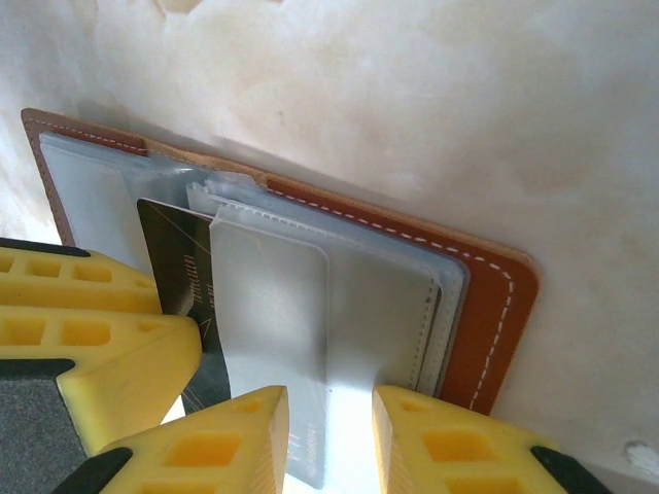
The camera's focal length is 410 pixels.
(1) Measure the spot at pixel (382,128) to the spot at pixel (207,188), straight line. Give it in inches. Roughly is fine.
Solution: approximately 2in
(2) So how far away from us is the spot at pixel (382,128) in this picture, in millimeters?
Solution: approximately 72mm
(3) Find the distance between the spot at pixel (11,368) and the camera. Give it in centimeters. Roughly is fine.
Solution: approximately 8cm
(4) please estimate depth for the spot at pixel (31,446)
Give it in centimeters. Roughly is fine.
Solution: approximately 8cm
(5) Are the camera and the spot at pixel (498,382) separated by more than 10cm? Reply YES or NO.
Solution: NO
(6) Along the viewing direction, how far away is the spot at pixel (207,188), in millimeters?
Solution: approximately 96mm
